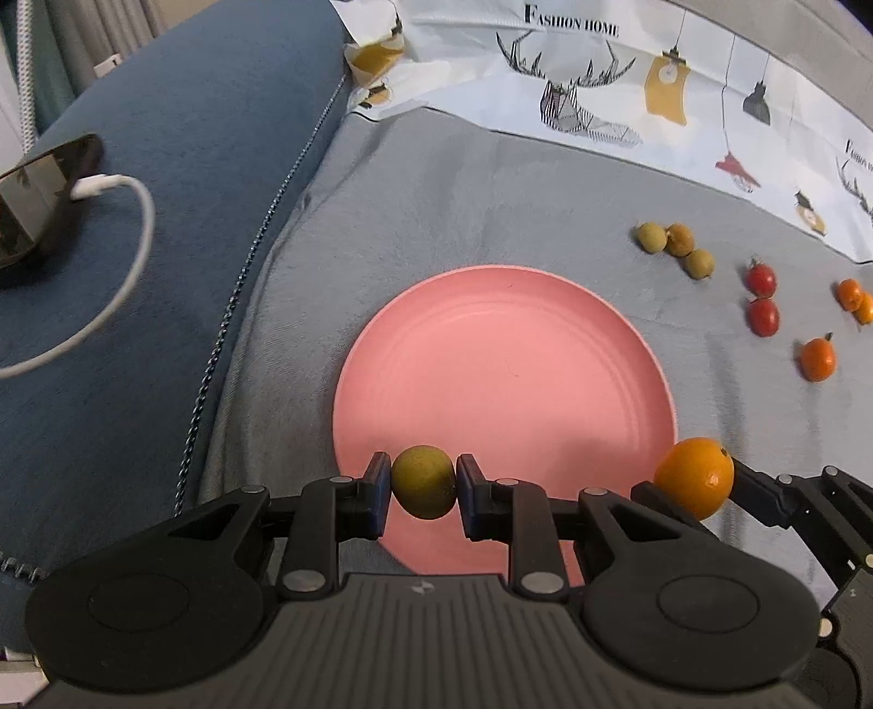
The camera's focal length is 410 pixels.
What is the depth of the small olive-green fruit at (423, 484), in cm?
13.7
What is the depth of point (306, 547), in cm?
7.0
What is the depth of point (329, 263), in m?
0.27
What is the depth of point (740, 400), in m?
0.24
